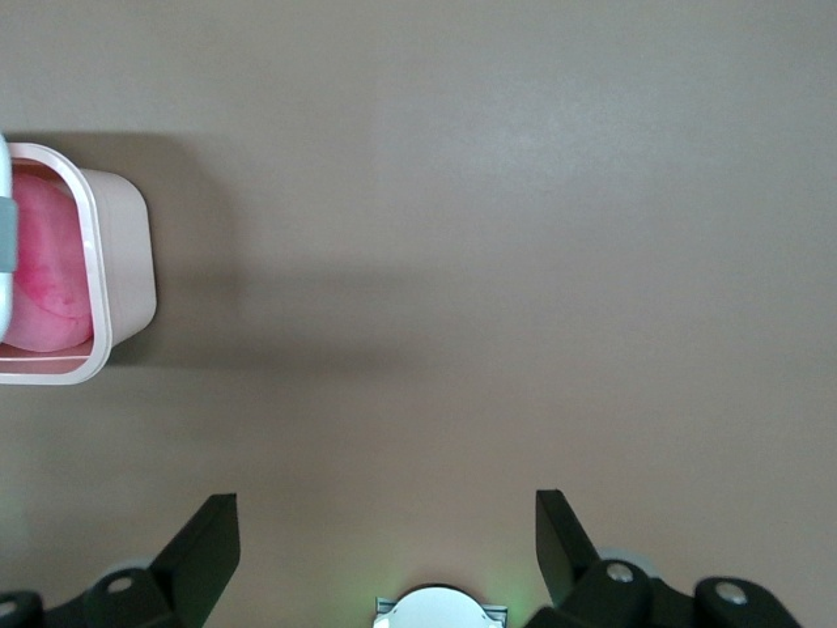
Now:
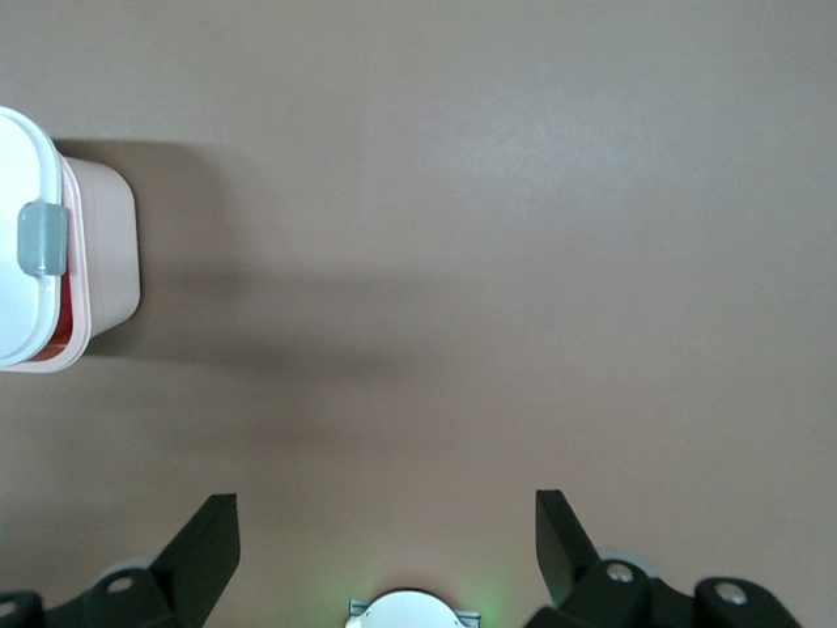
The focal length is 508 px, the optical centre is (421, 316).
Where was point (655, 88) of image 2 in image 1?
[668, 73]
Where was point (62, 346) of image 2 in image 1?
[83, 357]
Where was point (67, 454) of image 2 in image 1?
[89, 463]
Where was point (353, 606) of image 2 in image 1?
[380, 603]
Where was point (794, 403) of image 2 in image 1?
[816, 386]
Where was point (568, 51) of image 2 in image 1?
[578, 40]
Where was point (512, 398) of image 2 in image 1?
[531, 391]
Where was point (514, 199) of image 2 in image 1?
[528, 192]
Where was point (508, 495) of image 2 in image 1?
[530, 487]
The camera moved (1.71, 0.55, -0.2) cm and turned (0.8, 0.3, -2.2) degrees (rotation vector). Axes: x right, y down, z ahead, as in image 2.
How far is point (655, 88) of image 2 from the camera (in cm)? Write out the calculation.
In image 1: (668, 73)
Lens distortion: small
Without the rotation = (668, 73) rotated by (-0.8, -0.3, 2.2) degrees = (672, 92)
Parallax in x = 672 − 655 = 17 px
Pixels from centre = 672 − 421 = 251 px
Depth = (focal length × move right − pixels from centre × move ahead) / parallax = (508 × 1.71 − 251 × (-0.2)) / 17 = (868.68 − (-50.2)) / 17 = 918.88 / 17 = 54.1 cm
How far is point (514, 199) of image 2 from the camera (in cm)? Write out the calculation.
In image 1: (528, 192)
Lens distortion: small
Without the rotation = (528, 192) rotated by (-0.8, -0.3, 2.2) degrees = (529, 204)
Parallax in x = 529 − 514 = 15 px
Pixels from centre = 529 − 421 = 108 px
Depth = (focal length × move right − pixels from centre × move ahead) / parallax = (508 × 1.71 − 108 × (-0.2)) / 15 = (868.68 − (-21.6)) / 15 = 890.28 / 15 = 59.4 cm
